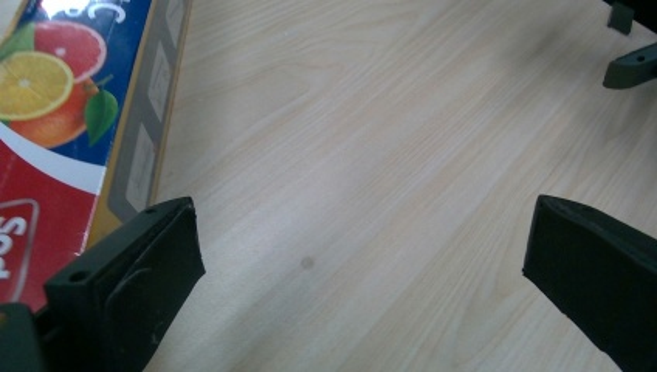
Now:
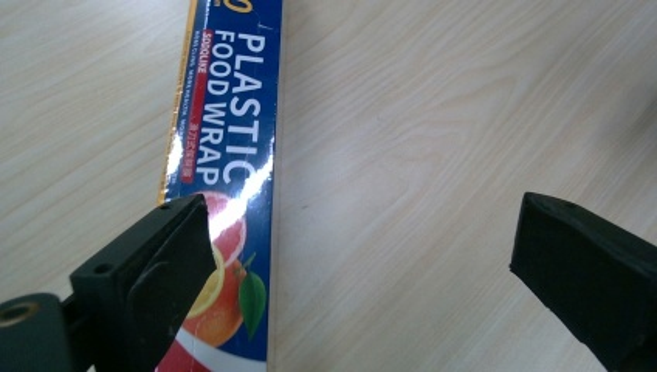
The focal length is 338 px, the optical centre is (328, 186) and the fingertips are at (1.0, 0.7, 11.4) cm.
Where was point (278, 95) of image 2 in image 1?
out of view
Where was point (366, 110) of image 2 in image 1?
[272, 27]
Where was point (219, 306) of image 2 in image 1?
[59, 114]
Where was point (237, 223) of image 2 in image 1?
[96, 50]
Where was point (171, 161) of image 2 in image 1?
out of view
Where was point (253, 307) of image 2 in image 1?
[100, 118]
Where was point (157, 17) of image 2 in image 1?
out of view
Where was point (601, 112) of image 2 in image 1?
[496, 44]
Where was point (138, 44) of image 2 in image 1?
out of view
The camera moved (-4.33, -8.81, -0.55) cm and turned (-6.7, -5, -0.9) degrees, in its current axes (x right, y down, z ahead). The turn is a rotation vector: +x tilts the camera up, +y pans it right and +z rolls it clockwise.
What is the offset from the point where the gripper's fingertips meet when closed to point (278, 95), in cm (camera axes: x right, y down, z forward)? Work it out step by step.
Same point in image 1: out of view, so can't triangulate
Depth by eye ≈ 16.7 cm
Right of the camera = (x - centre x) · depth / focal length = (278 - 328) · 16.7 / 338 = -2.5 cm
Down from the camera = (y - centre y) · depth / focal length = (95 - 186) · 16.7 / 338 = -4.5 cm
From the fingertips = (right, down, depth) - fingertips = (-2.5, -4.5, 16.7) - (1.0, 0.7, 11.4) = (-3.5, -5.2, 5.3) cm
If I closed now, would that point be between the fingertips? no
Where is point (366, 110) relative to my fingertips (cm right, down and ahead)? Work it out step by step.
Same point in image 1: (272, 27)
Lens distortion: small
Corrected for the turn = (272, 27) rotated by (6.7, 5, 0.9) degrees = (302, -23)
Shift in y = -23 - 110 = -133 px
Pixels from centre = -23 - 186 = -209 px
Depth = (focal length · move down - pixels from centre · move ahead) / shift = (338 · (-8.81) - (-209) · (-0.55)) / (-133) = (-2977.78 - 114.95) / (-133) = -3092.73 / (-133) = 23.3 cm
Right of the camera = (x - centre x) · depth / focal length = (366 - 328) · 23.3 / 338 = 2.6 cm
Down from the camera = (y - centre y) · depth / focal length = (110 - 186) · 23.3 / 338 = -5.2 cm
From the fingertips = (right, down, depth) - fingertips = (2.6, -5.2, 23.3) - (1.0, 0.7, 11.4) = (1.6, -5.9, 11.9) cm
If I closed now, would that point be between the fingertips? no
